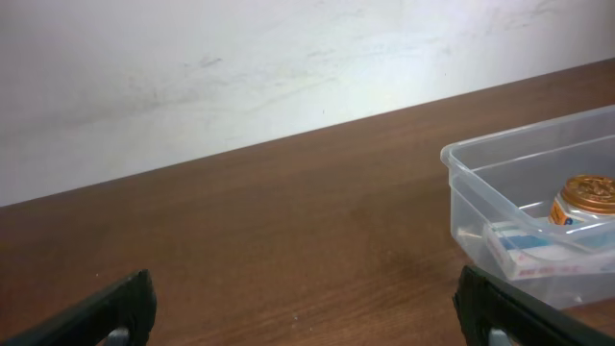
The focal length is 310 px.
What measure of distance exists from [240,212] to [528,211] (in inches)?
13.77

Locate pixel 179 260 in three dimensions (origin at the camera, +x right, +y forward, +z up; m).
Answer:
(-0.156, 0.374, -0.105)

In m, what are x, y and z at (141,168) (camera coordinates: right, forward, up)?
(-0.329, 0.611, 0.010)

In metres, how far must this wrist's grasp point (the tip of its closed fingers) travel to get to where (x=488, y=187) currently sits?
0.202

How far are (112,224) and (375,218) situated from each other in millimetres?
389

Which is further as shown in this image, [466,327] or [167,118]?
[167,118]

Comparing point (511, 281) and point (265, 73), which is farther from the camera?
point (265, 73)

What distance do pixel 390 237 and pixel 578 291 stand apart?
160mm

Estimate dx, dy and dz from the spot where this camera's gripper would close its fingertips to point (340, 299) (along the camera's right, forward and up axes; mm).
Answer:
(31, 194, -83)

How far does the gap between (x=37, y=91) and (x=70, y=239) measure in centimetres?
26.4

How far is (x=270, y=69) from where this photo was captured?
572 millimetres

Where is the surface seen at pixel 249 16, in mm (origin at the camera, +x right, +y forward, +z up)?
(-100, 525, 265)

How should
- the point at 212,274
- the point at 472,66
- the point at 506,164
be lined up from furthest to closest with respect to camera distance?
the point at 472,66 > the point at 212,274 > the point at 506,164

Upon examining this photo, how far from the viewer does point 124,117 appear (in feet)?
1.844

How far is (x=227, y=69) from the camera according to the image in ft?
1.830

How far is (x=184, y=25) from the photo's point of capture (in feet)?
1.683

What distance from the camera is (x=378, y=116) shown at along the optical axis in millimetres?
642

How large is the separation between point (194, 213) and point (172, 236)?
4.8 centimetres

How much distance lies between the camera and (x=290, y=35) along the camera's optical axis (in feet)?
1.807

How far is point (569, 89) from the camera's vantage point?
59.2 centimetres

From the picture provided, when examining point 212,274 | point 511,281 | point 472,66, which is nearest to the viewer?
point 511,281

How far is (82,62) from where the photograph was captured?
51.0 cm

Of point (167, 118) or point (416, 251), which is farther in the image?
point (167, 118)

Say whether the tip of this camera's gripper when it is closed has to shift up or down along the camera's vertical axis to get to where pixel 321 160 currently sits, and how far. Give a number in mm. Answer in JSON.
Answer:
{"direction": "up", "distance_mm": 57}

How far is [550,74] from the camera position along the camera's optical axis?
0.678 metres

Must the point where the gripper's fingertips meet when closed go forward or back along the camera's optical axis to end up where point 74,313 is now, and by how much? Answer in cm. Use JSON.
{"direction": "back", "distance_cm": 2.9}

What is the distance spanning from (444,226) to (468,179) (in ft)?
0.334
